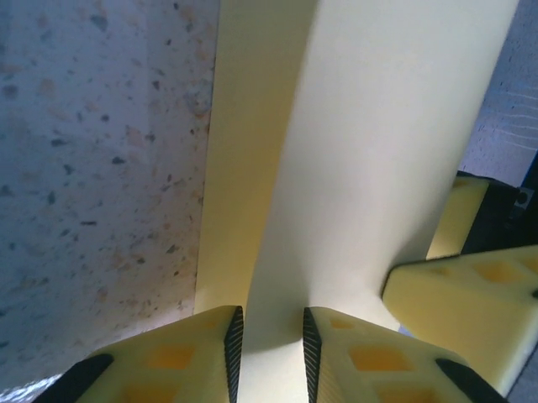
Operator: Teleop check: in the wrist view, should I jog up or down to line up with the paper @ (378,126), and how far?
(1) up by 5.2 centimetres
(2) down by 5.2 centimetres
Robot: 1
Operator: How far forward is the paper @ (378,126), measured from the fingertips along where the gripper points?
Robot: 1.7 centimetres
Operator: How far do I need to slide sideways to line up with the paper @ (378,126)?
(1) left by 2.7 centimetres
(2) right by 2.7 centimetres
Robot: 2
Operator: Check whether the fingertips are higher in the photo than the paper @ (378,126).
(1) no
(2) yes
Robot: 1
